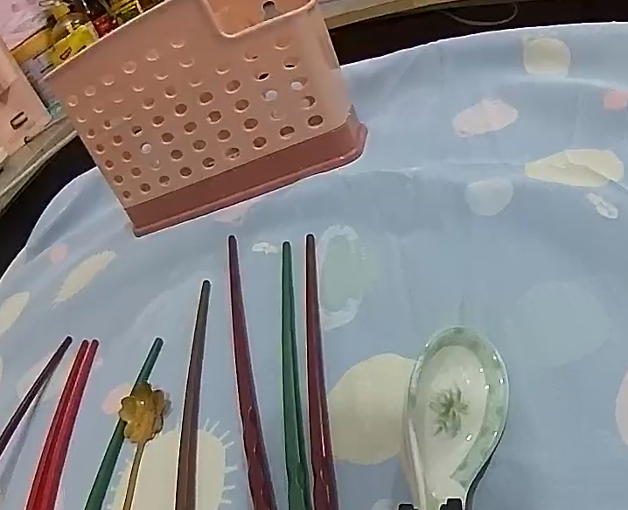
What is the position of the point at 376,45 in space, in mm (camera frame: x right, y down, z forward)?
(73, -297, 722)

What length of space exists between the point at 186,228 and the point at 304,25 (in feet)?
0.501

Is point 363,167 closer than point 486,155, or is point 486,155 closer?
point 486,155

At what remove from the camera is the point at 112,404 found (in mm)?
259

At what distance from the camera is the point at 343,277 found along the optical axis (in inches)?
10.09

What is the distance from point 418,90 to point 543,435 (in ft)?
0.979

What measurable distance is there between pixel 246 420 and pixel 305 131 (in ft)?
0.658

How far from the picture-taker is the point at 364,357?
21.2 centimetres

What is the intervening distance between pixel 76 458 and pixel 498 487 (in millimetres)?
204

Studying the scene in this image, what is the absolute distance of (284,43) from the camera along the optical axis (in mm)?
315

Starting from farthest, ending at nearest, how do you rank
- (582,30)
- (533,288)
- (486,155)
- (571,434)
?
(582,30), (486,155), (533,288), (571,434)

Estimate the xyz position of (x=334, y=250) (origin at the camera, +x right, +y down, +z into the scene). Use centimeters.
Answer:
(1.0, -0.2, 27.6)

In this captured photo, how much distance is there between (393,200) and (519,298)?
10.0 cm

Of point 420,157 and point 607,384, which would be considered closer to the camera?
point 607,384

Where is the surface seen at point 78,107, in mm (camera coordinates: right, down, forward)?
(-169, -112, 352)

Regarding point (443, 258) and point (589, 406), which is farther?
point (443, 258)

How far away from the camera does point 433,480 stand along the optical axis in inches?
5.41

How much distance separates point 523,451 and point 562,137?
203 mm

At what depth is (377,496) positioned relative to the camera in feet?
0.526

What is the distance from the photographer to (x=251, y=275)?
11.44 inches

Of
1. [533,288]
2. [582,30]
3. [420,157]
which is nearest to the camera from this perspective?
[533,288]

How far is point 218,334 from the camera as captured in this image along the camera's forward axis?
10.37 inches

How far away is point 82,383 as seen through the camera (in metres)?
0.288
